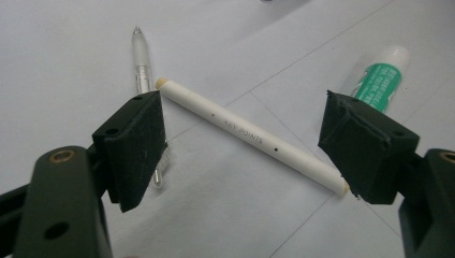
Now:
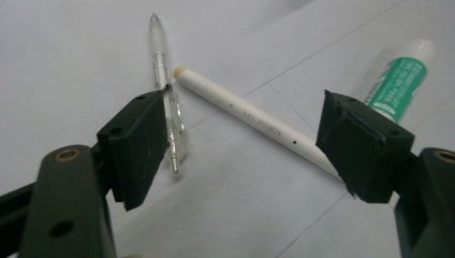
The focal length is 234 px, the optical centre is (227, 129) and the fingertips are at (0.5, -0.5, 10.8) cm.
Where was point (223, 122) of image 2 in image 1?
[205, 131]
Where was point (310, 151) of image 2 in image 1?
[292, 157]
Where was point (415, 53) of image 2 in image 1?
[390, 59]
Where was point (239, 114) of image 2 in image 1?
[221, 123]
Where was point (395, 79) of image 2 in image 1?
[371, 84]
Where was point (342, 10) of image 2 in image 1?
[321, 19]
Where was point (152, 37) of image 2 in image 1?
[135, 50]
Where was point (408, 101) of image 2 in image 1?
[384, 105]
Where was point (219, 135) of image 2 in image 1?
[201, 145]
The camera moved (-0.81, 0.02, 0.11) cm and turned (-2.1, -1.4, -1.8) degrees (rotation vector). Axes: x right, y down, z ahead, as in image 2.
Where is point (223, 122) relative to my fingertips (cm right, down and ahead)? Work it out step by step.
Same point in image 1: (205, 131)
Lens distortion: small
Without the rotation = (205, 131) rotated by (2.1, 1.4, 1.8) degrees = (211, 122)
Disparity in x = 211 - 223 = -12 px
Pixels from centre = 211 - 227 = -16 px
Depth = (focal length × move right - pixels from centre × move ahead) / disparity = (234 × (-0.81) - (-16) × 0.11) / (-12) = (-189.54 - (-1.76)) / (-12) = -187.78 / (-12) = 15.6 cm
Right of the camera = (x - centre x) × depth / focal length = (223 - 227) × 15.6 / 234 = -0.3 cm
Down from the camera = (y - centre y) × depth / focal length = (122 - 129) × 15.6 / 234 = -0.5 cm
Offset = (right, down, depth) - fingertips = (-0.3, -0.5, 15.6) - (0.5, -0.5, 10.8) = (-0.8, 0.0, 4.8) cm
If I closed now, would that point be between the fingertips? no
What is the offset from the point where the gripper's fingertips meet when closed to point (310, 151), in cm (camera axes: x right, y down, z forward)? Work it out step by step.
Same point in image 1: (292, 157)
Lens distortion: small
Without the rotation = (292, 157) rotated by (2.1, 1.4, 1.8) degrees = (297, 151)
Disparity in x = 297 - 310 = -13 px
Pixels from centre = 297 - 227 = 70 px
Depth = (focal length × move right - pixels from centre × move ahead) / disparity = (234 × (-0.81) - 70 × 0.11) / (-13) = (-189.54 - 7.7) / (-13) = -197.24 / (-13) = 15.2 cm
Right of the camera = (x - centre x) × depth / focal length = (310 - 227) × 15.2 / 234 = 5.4 cm
Down from the camera = (y - centre y) × depth / focal length = (151 - 129) × 15.2 / 234 = 1.4 cm
Offset = (right, down, depth) - fingertips = (5.4, 1.4, 15.2) - (0.5, -0.5, 10.8) = (4.9, 1.9, 4.4) cm
If I closed now, would that point be between the fingertips? no
